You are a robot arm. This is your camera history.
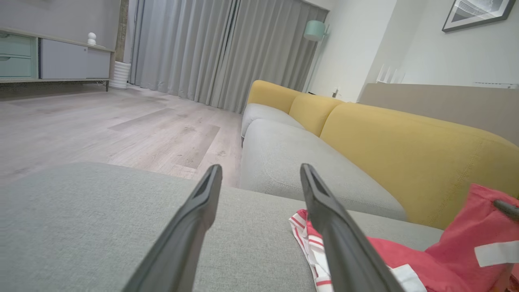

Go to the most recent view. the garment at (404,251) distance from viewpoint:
31cm
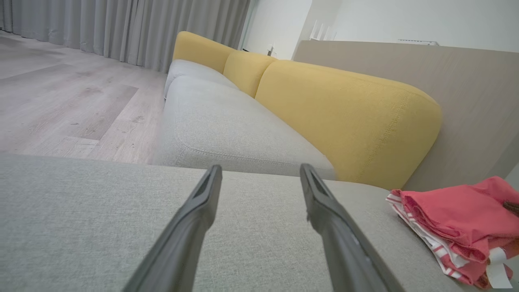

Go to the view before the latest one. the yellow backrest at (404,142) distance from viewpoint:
83cm
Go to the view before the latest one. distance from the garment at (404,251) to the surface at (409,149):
64cm
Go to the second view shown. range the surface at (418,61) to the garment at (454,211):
81cm
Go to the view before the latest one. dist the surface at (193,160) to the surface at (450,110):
149cm
